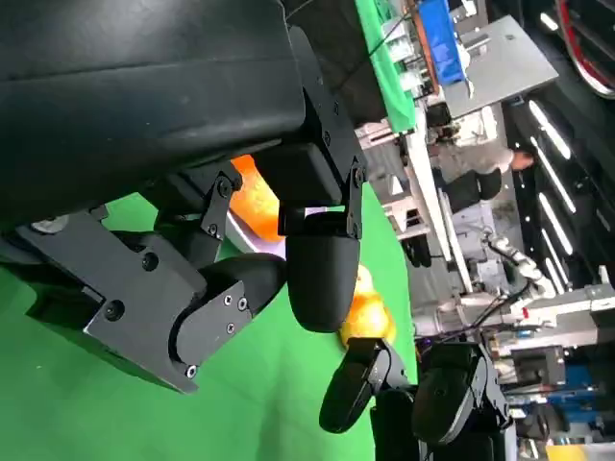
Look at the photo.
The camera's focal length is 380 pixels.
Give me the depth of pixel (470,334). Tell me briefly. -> 2.71 metres, roughly.
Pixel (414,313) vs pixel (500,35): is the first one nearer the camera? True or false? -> False.
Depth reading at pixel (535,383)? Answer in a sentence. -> It's roughly 2.89 metres from the lens.
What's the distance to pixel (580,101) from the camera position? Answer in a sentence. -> It's roughly 4.65 metres from the lens.
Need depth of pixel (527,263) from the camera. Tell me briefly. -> About 2.20 metres from the camera.
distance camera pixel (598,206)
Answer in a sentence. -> It's 4.74 metres away.
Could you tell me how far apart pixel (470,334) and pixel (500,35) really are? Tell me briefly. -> Somewhere around 1.99 metres.
